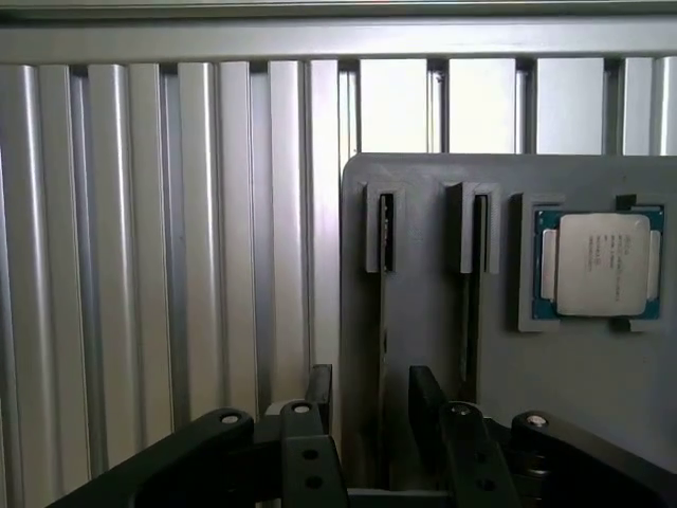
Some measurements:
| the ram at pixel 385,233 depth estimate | 6.5 in. |
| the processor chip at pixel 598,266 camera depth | 6.7 in. |
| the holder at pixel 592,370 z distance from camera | 7.3 in. |
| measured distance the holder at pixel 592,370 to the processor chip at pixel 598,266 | 2.0 in. |
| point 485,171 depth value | 7.2 in. |
